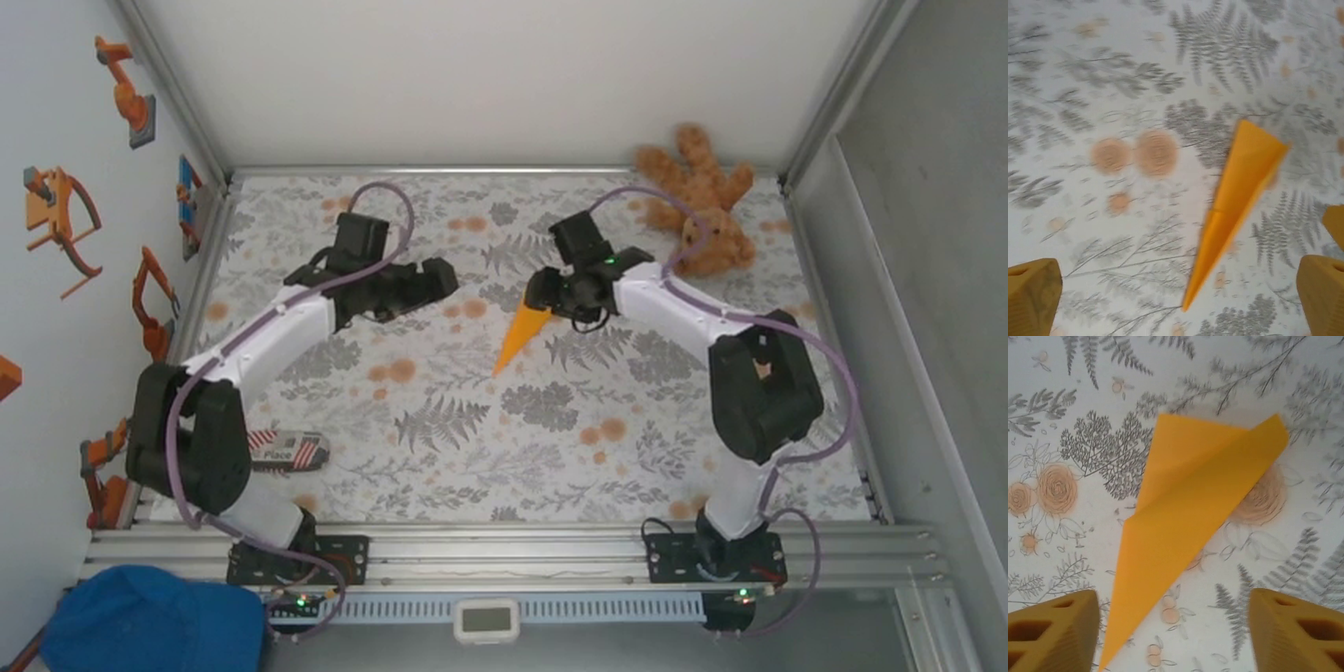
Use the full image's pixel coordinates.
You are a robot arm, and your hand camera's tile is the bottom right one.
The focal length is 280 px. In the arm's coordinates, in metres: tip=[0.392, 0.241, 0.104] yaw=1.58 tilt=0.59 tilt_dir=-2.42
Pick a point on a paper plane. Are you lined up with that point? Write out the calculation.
Paper plane: at (1186, 525)
Where the gripper would land: (1228, 554)
Offset right in the image ≈ -0.023 m
Offset up in the image ≈ 0.019 m
Image right, in the arm's axes = (cos(yaw), sin(yaw)) = (cos(1.58), sin(1.58)) = (-0.009, 1.000)
Image up, in the arm's axes = (-sin(yaw), cos(yaw)) = (-1.000, -0.009)
Move = offset right * image right + offset up * image up = -0.023 * (-0.009, 1.000) + 0.019 * (-1.000, -0.009) = (-0.019, -0.023) m
Goal = tip + move = (0.392, 0.241) + (-0.019, -0.023) = (0.373, 0.218) m
Distance to move = sqrt((-0.019)^2 + (-0.023)^2) = 0.030 m
Lined up (within 0.02 m)? 0.030 >= 0.02, so no
